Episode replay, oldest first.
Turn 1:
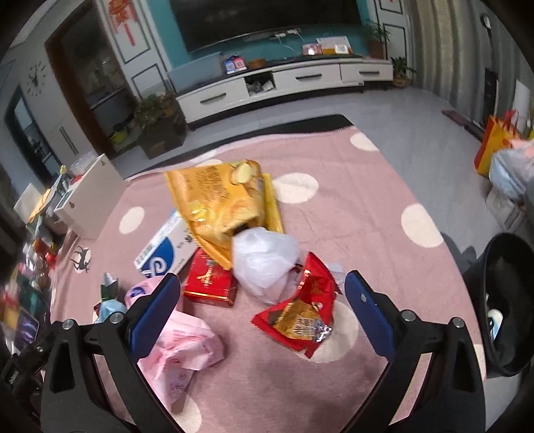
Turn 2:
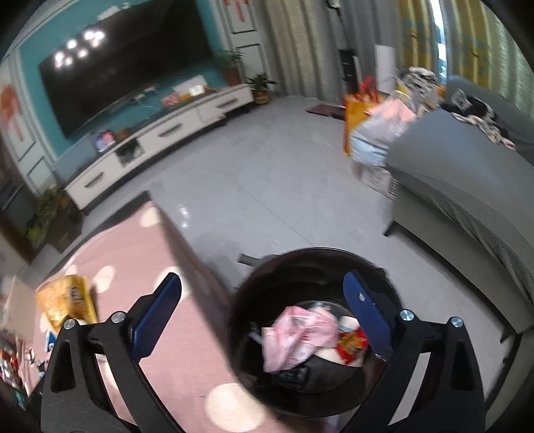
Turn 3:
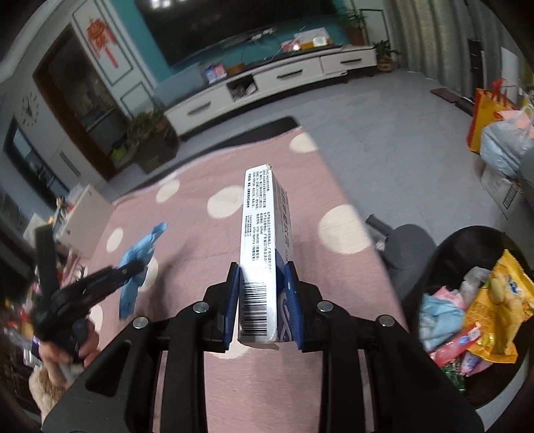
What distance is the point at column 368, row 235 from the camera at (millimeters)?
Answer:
Roughly 220 mm
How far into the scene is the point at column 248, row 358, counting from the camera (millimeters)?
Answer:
Roughly 179 mm
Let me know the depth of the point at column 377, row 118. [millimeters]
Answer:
Roughly 1044 mm
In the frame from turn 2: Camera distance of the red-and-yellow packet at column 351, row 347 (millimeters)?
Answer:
Roughly 239 mm
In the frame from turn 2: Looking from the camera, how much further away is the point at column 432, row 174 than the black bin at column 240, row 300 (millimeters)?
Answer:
Roughly 135 mm
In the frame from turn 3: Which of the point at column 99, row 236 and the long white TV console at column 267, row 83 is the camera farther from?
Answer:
The long white TV console at column 267, row 83
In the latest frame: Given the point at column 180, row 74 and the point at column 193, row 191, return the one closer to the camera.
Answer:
The point at column 193, row 191
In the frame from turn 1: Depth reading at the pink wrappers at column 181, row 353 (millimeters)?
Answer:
Roughly 140 mm
